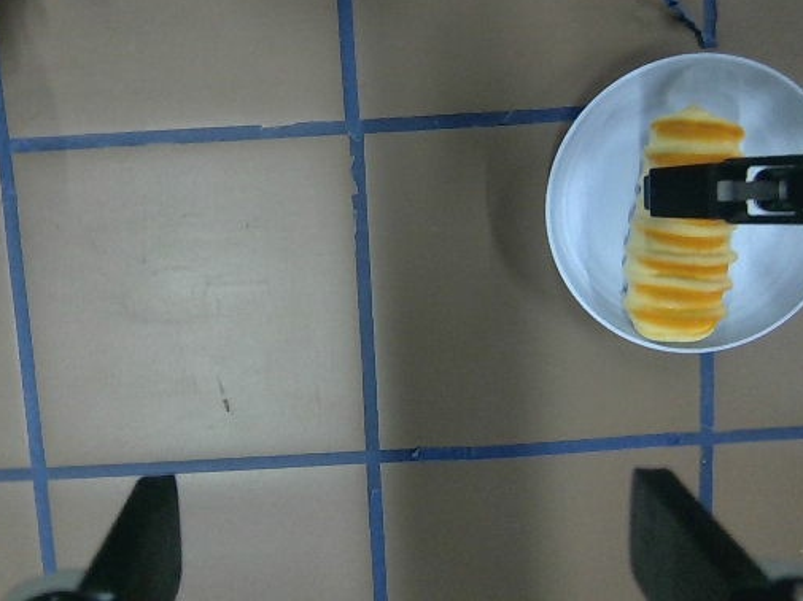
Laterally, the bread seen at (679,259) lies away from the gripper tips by twenty centimetres to the right.
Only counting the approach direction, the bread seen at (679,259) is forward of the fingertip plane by thirty-one centimetres.
